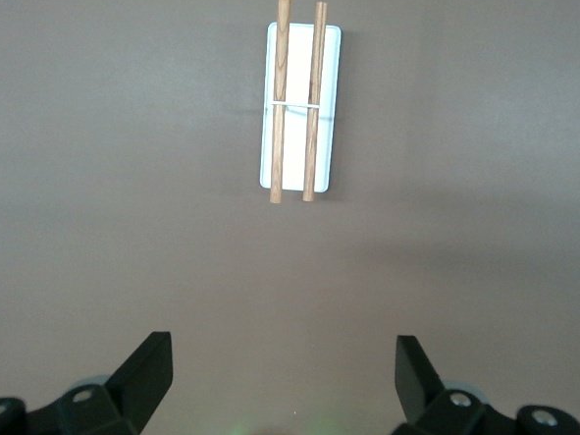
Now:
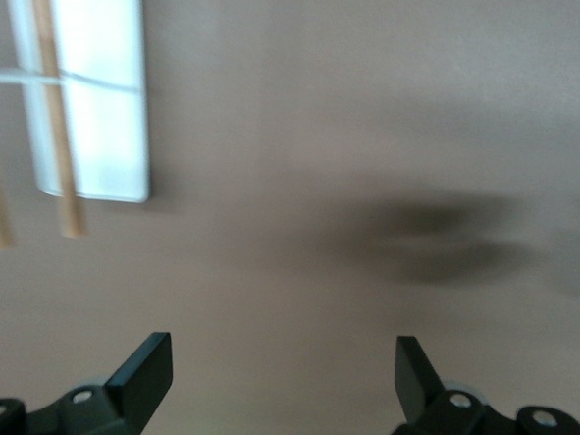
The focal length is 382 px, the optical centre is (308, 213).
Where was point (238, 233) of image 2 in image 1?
[385, 214]
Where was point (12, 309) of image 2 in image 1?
[218, 272]
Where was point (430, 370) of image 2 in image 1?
on the gripper
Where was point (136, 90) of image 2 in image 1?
[329, 117]
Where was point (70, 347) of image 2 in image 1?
[253, 303]
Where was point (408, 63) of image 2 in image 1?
[504, 97]
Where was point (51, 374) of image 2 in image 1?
[236, 326]
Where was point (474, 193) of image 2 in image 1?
[553, 184]
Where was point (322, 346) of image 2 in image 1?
[441, 304]
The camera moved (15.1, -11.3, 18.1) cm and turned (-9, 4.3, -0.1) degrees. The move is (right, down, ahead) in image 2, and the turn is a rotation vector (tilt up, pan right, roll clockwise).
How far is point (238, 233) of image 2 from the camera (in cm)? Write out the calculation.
In image 1: (385, 214)
Lens distortion: small
Corrected for the turn = (385, 214) rotated by (9, -4.3, 0.1) degrees = (356, 154)
Shift in x = 356 - 238 = 118 px
Pixels from centre = 356 - 308 = 48 px
Depth = (focal length · move right - pixels from centre · move ahead) / shift = (382 · 15.1 - 48 · 18.1) / 118 = (5768.2 - 868.8) / 118 = 4899.4 / 118 = 41.5 cm
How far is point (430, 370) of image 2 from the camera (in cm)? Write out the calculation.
In image 1: it moves with the camera, so can't triangulate
Depth ≈ 12.3 cm
